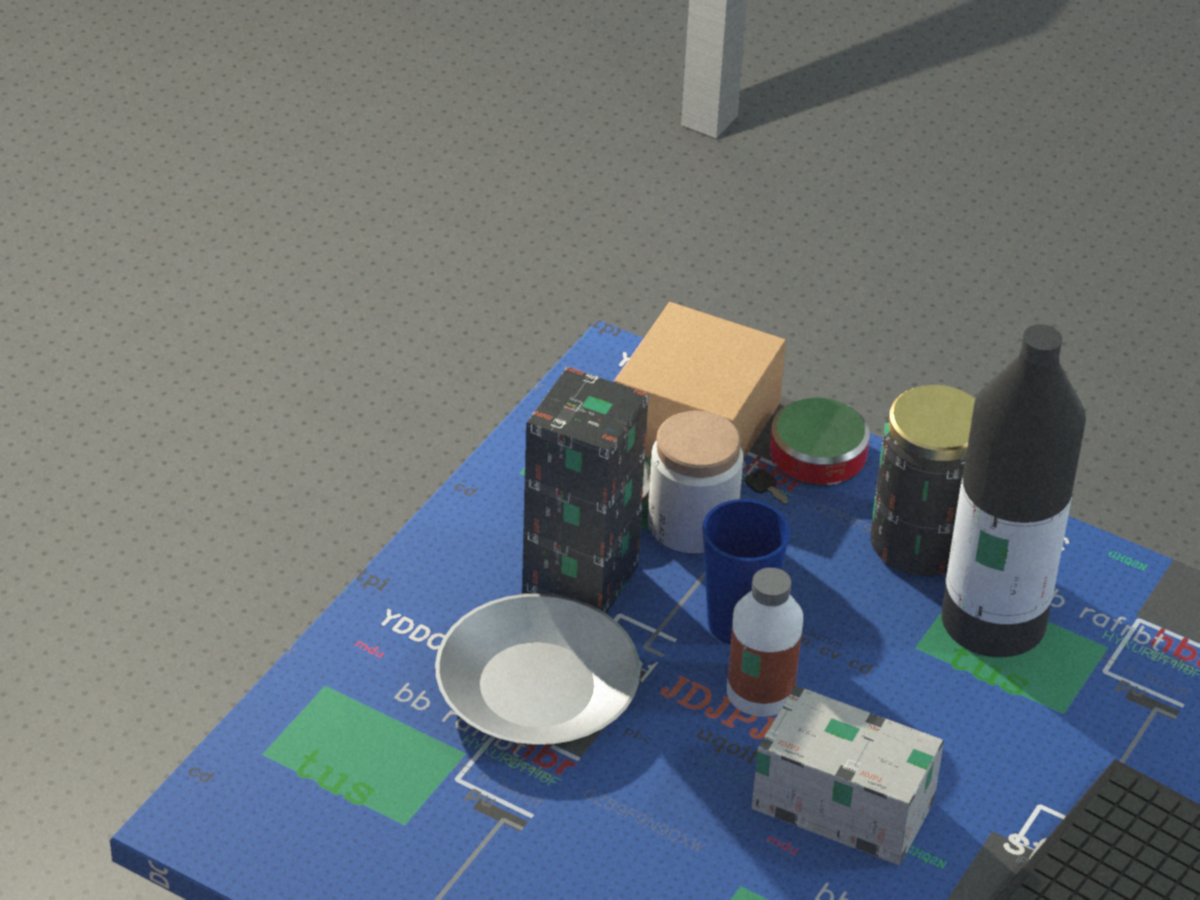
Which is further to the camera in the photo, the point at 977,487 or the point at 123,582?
the point at 123,582

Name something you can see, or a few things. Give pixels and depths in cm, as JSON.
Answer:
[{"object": "plate", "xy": [537, 668], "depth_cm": 256.2}, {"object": "cup", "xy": [738, 555], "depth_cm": 259.6}]

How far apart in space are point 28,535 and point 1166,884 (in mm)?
1701

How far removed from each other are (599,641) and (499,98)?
73.81 inches

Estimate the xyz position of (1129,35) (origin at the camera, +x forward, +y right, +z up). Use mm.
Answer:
(4491, 753, 590)

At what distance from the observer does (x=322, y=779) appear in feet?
8.115

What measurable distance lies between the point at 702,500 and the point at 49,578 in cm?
124.6

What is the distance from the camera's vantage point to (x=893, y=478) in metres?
2.599

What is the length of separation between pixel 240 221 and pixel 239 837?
5.911 ft

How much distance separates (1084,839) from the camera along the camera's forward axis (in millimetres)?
2434

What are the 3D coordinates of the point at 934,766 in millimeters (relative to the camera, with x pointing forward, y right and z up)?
(2428, 257, -243)

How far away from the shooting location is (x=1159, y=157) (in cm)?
428.5

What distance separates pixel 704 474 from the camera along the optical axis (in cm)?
260.4

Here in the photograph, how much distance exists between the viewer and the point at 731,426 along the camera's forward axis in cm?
263.4

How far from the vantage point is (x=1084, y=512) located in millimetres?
3772

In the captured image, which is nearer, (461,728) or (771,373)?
(461,728)

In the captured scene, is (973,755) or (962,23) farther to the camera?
(962,23)

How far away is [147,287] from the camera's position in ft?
13.170
